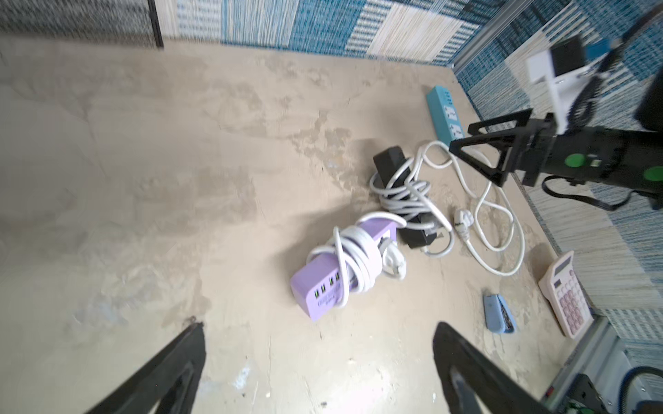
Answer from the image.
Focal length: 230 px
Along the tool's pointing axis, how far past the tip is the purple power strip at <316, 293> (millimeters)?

121 mm

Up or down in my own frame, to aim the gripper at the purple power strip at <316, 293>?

down

